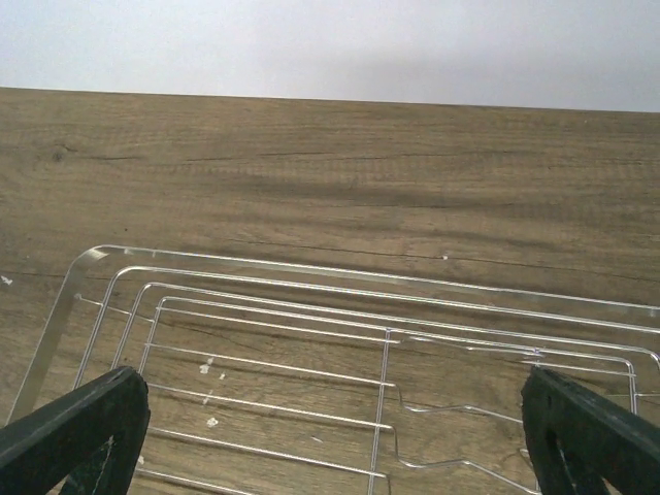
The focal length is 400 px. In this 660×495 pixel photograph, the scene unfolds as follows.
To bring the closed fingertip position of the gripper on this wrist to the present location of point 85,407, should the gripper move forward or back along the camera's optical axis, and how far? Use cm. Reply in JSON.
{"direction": "back", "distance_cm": 2.3}

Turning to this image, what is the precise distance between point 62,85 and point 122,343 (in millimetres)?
335

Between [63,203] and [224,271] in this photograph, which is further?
[63,203]

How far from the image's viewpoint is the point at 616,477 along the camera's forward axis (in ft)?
0.21

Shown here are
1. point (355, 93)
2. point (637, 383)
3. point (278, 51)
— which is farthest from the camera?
point (355, 93)

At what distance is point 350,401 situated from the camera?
319 mm

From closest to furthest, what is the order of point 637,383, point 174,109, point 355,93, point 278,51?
point 637,383, point 278,51, point 355,93, point 174,109

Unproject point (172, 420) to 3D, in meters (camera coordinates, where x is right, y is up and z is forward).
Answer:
(-0.128, -0.143, 0.330)

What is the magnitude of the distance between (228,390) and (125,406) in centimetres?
26.5

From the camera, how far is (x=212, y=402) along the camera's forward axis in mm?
331

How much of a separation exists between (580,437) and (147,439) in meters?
0.34

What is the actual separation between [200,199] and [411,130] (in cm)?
22.4

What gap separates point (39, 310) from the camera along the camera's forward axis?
380 millimetres

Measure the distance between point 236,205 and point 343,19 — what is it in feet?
0.63

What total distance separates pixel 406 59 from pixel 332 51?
2.72 inches

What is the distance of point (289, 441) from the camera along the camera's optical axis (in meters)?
0.31

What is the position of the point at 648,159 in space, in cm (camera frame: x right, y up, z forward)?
(29.2, 8.0, 36.4)

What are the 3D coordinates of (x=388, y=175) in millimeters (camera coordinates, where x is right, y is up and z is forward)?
(58, 69, 389)

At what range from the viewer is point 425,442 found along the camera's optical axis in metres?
0.30

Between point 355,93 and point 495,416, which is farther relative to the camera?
point 355,93

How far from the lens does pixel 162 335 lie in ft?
1.17

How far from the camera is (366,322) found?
1.118 feet

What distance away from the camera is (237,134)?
42.9 cm

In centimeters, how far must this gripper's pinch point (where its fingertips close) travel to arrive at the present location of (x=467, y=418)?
25.4

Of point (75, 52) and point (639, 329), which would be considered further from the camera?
point (75, 52)

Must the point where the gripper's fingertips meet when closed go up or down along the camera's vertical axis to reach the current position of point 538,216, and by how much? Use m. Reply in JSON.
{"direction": "up", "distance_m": 0.062}

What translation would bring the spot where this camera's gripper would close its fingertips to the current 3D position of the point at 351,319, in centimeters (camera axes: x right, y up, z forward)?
(1.8, -2.7, 24.8)
